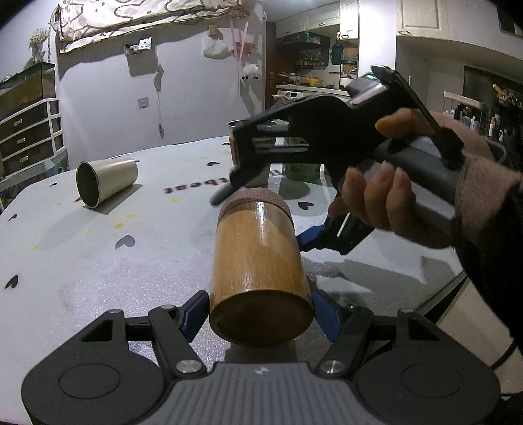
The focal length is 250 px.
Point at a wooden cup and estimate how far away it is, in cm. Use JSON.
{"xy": [260, 296], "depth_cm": 11.8}
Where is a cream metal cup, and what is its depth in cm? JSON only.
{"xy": [100, 179], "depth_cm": 31.7}
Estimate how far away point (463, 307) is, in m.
0.843
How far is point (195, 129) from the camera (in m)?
1.184
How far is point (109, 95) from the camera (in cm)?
89.1
